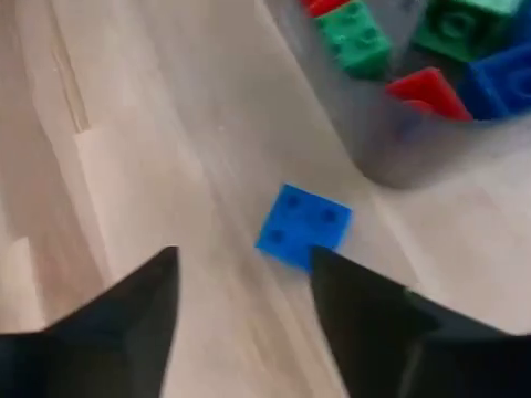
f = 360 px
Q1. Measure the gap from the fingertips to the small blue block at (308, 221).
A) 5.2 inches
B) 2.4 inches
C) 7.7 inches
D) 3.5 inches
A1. B

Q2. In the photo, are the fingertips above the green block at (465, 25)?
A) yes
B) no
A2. B

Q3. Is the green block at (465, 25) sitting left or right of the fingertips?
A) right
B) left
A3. A

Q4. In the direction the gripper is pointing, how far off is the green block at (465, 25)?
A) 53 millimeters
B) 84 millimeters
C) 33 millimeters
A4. B

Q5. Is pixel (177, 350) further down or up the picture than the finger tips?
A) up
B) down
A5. B

